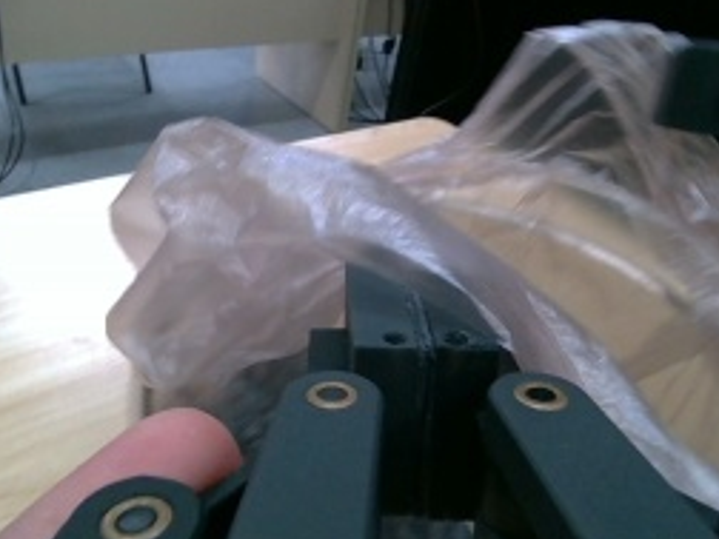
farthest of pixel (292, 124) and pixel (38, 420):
pixel (292, 124)
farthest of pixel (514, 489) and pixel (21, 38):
pixel (21, 38)
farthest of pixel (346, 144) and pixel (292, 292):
pixel (346, 144)
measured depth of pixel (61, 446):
29.6 cm
